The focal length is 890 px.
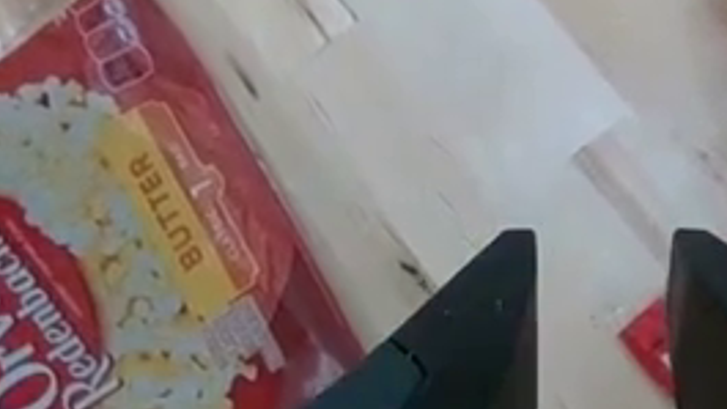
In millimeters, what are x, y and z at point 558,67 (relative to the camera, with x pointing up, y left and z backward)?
(38, -54, -237)

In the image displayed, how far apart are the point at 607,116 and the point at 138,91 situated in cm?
12.8

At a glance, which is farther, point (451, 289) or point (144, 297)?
point (144, 297)

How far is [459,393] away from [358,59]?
196mm

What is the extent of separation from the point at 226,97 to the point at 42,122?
0.159 ft

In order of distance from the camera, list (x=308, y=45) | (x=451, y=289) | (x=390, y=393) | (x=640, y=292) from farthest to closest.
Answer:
(x=308, y=45) > (x=640, y=292) > (x=451, y=289) > (x=390, y=393)

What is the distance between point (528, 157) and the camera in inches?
9.27

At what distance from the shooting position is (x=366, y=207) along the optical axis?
0.806 feet

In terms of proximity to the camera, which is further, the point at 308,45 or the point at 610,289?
the point at 308,45

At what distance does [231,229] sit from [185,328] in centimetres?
2.6

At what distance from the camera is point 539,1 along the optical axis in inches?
9.54

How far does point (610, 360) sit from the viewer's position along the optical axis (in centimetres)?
22.0

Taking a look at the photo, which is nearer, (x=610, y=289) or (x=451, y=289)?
(x=451, y=289)

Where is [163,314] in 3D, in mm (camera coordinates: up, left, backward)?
(-27, 48, -235)

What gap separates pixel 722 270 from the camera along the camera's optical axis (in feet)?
0.28

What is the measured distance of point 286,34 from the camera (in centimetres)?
26.2

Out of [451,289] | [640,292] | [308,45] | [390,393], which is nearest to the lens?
[390,393]

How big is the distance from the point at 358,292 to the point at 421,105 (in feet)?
0.17

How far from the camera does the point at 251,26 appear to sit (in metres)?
0.27

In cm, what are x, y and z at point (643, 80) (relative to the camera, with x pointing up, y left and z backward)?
(3.3, -7.6, -23.0)

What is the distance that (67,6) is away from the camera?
0.933 ft

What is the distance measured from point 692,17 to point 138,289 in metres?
0.16

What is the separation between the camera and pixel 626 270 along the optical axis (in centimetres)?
22.3
